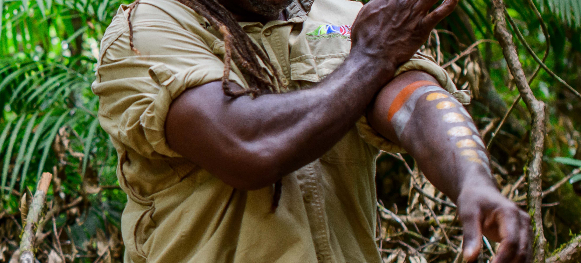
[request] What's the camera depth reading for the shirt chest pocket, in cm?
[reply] about 105.9 cm
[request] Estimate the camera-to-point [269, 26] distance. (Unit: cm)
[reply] about 104.1 cm
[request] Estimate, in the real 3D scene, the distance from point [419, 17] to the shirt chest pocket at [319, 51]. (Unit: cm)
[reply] about 16.5 cm
